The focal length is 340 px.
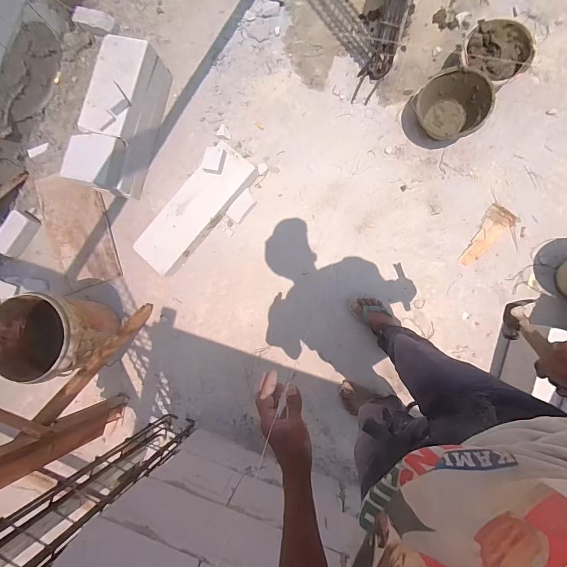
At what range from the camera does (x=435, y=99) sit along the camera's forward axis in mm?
1249

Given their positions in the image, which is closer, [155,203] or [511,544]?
[511,544]

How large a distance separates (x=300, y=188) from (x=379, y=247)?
40.2 centimetres

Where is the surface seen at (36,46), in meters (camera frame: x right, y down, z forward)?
(-1.000, -0.960, 1.373)

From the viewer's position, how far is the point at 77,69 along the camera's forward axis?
1515 mm

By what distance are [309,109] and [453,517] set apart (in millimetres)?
1460

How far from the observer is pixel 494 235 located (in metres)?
1.29

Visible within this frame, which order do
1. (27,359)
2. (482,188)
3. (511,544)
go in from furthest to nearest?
(482,188)
(27,359)
(511,544)

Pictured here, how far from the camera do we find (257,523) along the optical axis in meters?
0.89

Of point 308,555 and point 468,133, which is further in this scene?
point 468,133

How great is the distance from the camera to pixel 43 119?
1486 millimetres

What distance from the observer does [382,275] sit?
134.3 centimetres

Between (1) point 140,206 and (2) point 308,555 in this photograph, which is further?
(1) point 140,206

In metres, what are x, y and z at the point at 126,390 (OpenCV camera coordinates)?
(-0.665, 0.452, 1.435)

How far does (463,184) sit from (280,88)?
853 mm

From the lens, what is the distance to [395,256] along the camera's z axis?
134.4 cm

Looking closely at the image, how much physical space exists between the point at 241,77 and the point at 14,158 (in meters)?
1.01

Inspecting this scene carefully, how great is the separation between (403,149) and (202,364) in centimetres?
119.4

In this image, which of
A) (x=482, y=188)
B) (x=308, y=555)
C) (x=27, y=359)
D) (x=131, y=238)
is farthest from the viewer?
(x=131, y=238)

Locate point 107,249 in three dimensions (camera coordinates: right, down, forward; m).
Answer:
(-0.746, -0.145, 1.443)

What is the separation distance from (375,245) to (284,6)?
3.586ft

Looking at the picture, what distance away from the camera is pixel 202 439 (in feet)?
4.20

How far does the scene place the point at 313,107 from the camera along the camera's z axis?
1.42 m
